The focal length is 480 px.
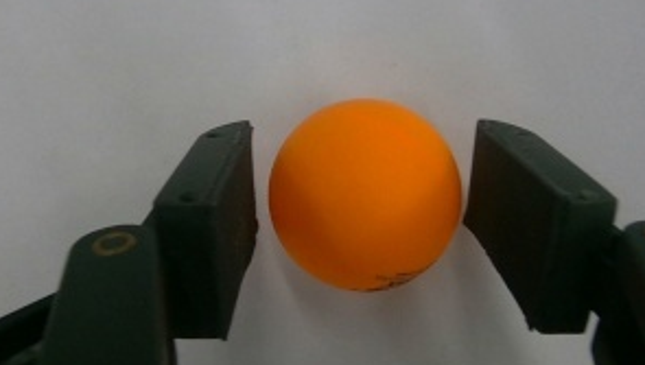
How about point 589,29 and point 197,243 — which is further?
point 589,29

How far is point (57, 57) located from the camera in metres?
0.130

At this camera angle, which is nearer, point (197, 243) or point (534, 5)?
point (197, 243)

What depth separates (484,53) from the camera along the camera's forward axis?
12.4 cm

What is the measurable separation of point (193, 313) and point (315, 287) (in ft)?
0.156

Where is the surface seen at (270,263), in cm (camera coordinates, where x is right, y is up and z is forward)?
(-1.3, -2.1, 12.3)

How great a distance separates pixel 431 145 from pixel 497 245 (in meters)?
0.023

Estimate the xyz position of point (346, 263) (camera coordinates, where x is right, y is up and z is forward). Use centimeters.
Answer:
(0.5, -1.5, 9.0)

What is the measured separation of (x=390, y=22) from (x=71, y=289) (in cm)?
9.9

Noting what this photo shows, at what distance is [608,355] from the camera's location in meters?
0.068

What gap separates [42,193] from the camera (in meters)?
0.127

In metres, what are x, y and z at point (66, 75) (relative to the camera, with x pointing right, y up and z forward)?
(-0.070, 0.029, 0.129)

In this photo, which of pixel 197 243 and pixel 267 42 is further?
pixel 267 42

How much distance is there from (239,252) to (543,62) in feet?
0.303

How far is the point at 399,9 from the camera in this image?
0.126 metres

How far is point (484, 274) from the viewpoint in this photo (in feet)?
0.393

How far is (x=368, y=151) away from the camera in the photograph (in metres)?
0.090

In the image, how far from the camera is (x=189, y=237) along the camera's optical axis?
0.241 ft

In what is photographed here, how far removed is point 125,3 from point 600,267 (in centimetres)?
12.9

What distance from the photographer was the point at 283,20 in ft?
0.419

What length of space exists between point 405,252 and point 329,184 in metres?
0.019
